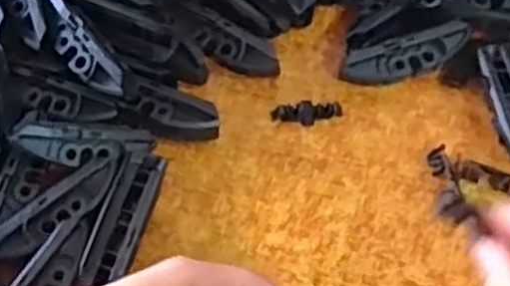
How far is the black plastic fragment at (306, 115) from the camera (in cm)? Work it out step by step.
Opposite edges: (270, 117), (342, 110)
Actual size ≈ 3.8 cm
Size in the image = √((342 - 270)² + (117 - 110)²) = 72 px
Focal length ≈ 770 px
Distance from the camera = focal length · actual size / size in the image = 770 · 3.8 / 72 = 40.6 cm
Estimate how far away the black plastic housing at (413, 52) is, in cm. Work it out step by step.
Opposite edges: (339, 75), (470, 37)
Actual size ≈ 7.3 cm
Size in the image = √((470 - 339)² + (75 - 37)²) = 136 px
Distance from the camera = focal length · actual size / size in the image = 770 · 7.3 / 136 = 41.3 cm
